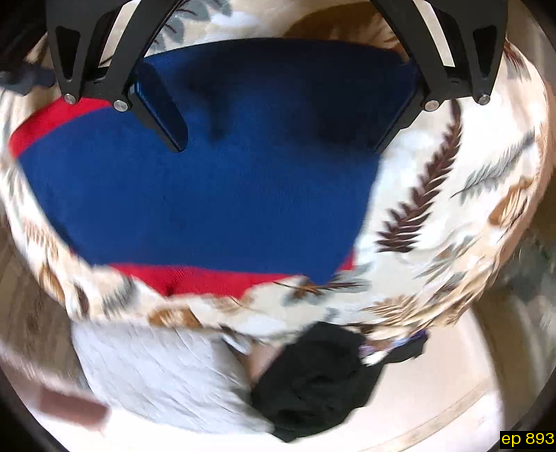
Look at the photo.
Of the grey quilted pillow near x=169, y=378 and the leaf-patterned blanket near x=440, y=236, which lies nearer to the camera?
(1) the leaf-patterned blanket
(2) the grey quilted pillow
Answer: (1)
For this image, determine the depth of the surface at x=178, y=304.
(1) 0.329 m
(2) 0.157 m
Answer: (1)
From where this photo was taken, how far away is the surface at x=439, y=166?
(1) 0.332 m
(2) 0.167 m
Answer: (2)
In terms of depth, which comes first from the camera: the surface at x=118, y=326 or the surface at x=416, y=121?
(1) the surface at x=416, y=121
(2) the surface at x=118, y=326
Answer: (1)
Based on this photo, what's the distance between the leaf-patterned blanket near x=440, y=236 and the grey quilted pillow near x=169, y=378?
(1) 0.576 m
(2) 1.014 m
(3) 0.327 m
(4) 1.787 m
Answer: (1)
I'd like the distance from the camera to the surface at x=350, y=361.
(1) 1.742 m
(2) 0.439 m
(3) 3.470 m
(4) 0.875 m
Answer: (2)
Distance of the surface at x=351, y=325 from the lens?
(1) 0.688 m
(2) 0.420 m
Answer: (2)
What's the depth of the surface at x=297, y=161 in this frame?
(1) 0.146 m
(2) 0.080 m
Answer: (1)
